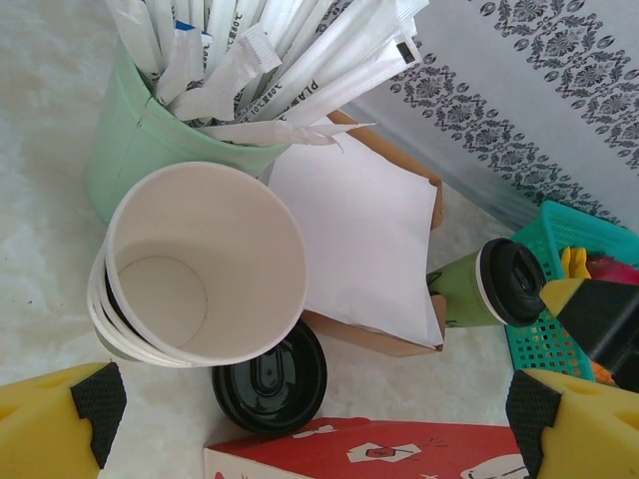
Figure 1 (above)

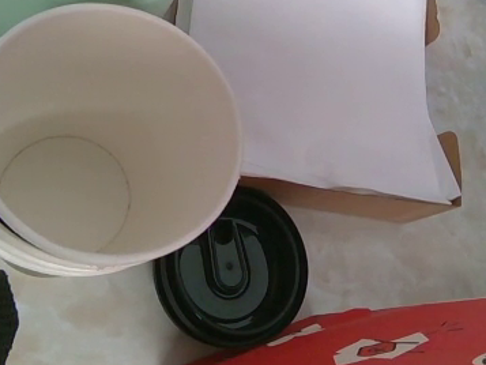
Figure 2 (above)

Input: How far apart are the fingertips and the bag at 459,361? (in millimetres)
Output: Approx. 110 millimeters
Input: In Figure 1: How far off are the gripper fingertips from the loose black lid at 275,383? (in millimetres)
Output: Approx. 228 millimeters
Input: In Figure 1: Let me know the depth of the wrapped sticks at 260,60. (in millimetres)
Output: Approx. 136 millimeters
